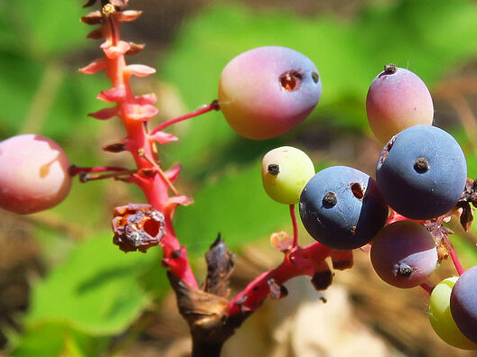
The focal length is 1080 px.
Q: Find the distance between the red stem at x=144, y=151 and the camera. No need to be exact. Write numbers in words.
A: Ten centimetres
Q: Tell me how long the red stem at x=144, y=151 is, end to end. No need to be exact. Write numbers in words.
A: Three centimetres
